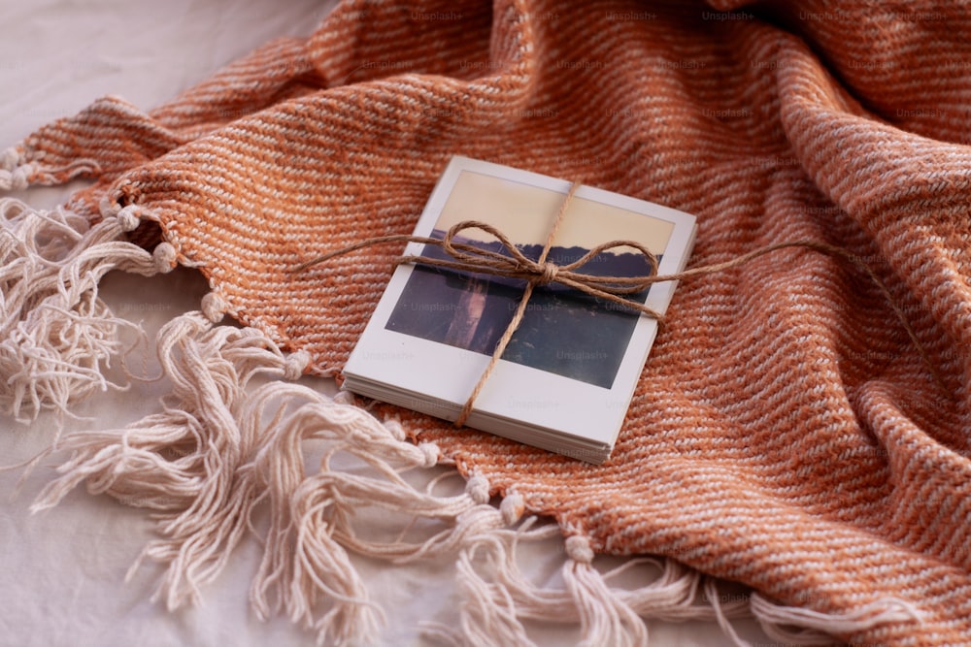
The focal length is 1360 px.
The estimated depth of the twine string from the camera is 45.7 centimeters.
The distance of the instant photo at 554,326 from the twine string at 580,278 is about 1.8 centimeters.
